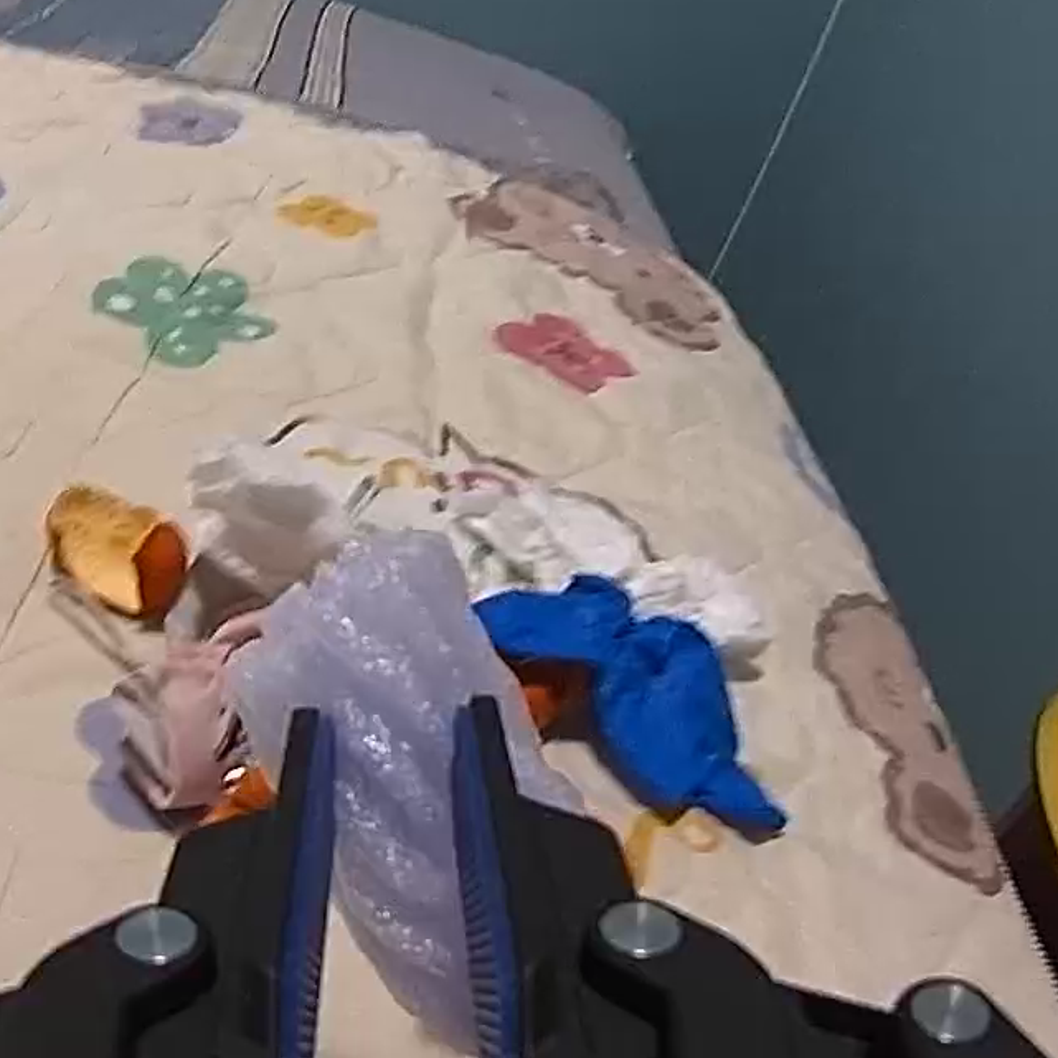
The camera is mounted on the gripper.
[request] Which way should I slide the crop box to centre the orange cup at column 118, row 543, left or right?
[reply] left
[request] Would cropping away the left half of this picture keep the orange cup at column 118, row 543 in view?
[reply] no
